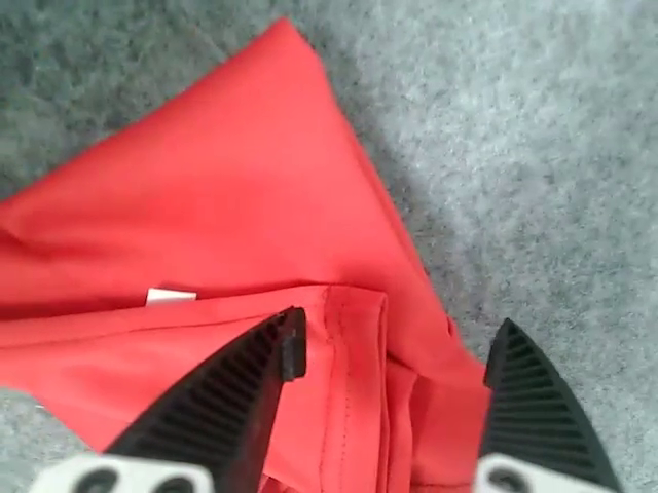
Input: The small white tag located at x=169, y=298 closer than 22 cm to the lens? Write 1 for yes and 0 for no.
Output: 1
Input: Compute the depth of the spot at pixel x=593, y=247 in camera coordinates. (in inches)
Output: 6.4 in.
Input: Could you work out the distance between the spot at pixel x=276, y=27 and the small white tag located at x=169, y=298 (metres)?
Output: 0.086 m.
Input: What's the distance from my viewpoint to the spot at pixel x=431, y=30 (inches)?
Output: 5.3 in.
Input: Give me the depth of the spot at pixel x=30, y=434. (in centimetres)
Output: 18.2 cm.
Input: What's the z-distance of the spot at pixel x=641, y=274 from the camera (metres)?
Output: 0.169 m.
